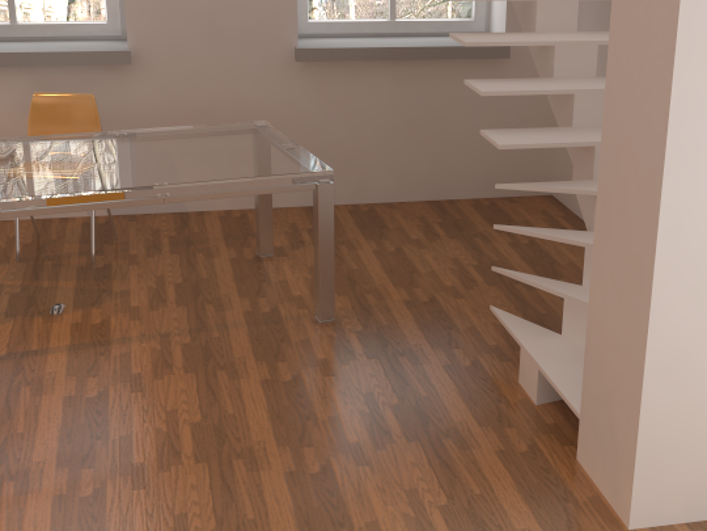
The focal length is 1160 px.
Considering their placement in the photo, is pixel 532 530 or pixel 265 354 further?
pixel 265 354

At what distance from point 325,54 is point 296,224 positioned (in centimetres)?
103

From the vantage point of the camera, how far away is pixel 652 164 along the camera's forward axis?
3.50m

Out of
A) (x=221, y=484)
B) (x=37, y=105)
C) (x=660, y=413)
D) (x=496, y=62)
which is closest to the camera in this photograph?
(x=660, y=413)

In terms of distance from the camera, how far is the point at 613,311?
3868 mm

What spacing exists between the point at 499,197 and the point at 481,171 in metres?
0.23

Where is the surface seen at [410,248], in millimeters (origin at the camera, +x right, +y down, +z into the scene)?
(327, -97, 6632)

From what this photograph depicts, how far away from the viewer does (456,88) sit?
7332 millimetres

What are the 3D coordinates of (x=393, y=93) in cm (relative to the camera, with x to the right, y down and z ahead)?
(25, -107, 727)

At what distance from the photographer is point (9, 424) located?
15.1 ft

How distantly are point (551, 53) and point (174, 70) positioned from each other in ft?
8.01

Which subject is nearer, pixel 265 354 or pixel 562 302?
pixel 265 354

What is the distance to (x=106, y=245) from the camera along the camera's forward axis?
6666mm

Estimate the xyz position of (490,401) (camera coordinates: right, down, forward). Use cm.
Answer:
(57, 56, 476)

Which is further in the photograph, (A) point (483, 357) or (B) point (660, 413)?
(A) point (483, 357)

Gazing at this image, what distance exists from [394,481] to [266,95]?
11.6 feet

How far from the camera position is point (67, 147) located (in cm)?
570

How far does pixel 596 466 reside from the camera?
4.10 metres

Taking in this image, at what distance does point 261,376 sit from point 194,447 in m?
0.66

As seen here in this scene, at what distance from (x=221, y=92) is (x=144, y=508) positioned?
359cm

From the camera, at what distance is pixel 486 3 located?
7.55 meters

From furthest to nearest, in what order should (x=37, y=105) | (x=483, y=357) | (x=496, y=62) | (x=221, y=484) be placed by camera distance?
(x=496, y=62) → (x=37, y=105) → (x=483, y=357) → (x=221, y=484)

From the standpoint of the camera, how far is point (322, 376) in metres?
5.00
